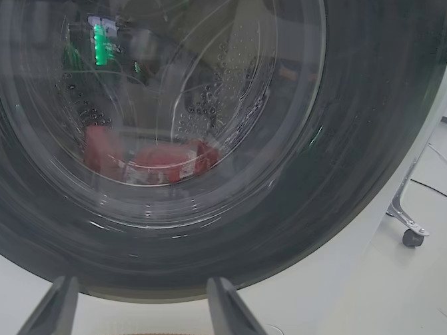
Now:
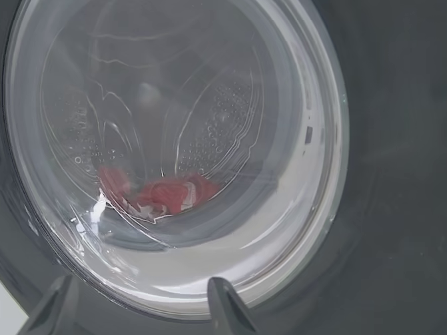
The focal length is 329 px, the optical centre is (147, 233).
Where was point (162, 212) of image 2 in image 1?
[159, 180]
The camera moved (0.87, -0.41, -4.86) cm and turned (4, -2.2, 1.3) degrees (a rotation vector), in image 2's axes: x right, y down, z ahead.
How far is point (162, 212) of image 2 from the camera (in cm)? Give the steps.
Match in image 1: (159, 180)
Lens distortion: small
Without the rotation = (159, 180) rotated by (-4, 2.2, -1.3) degrees = (171, 203)
Parallax in x = 171 − 162 = 9 px, too small to triangulate
Depth ≈ 45.4 cm
